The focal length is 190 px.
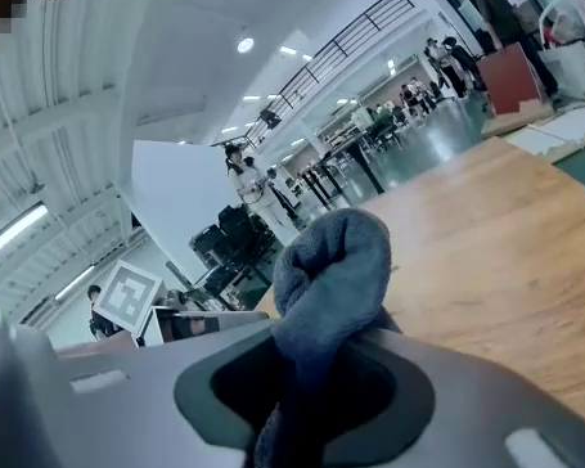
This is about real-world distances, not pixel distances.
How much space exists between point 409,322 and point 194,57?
7403mm

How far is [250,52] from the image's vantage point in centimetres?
492.8

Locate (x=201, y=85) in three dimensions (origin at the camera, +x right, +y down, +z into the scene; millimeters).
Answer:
(-3344, -5126, 5515)

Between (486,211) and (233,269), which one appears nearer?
(486,211)

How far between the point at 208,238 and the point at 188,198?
1.00 meters

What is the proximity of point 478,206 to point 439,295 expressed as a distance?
0.27 meters

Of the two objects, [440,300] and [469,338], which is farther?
[440,300]

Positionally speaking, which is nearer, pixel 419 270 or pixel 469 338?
pixel 469 338

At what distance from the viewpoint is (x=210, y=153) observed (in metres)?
4.66

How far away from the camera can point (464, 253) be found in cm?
30.1

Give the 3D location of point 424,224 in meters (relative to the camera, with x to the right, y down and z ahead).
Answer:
(0.367, -0.023, 0.468)

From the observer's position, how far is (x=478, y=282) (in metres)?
0.24

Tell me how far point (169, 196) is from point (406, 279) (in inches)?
152.68

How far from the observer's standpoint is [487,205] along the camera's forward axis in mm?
326

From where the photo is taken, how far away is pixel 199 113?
690.8cm

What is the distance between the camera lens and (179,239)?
3.06 m

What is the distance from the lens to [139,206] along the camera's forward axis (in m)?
2.66
